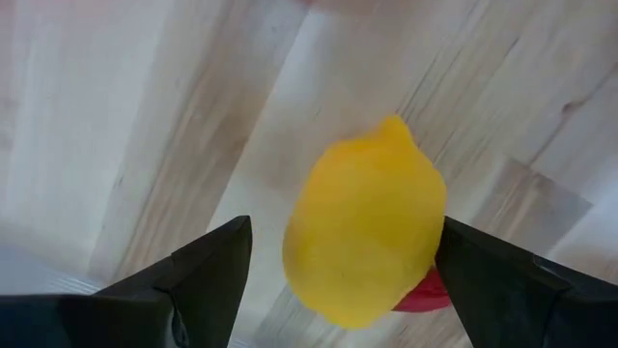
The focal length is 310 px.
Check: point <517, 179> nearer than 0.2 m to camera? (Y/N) Y
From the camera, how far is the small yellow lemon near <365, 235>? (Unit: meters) 0.088 m
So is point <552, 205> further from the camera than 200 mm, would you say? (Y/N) N
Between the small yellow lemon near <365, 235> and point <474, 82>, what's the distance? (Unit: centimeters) 6.9 cm
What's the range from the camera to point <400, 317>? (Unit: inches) 5.8 in
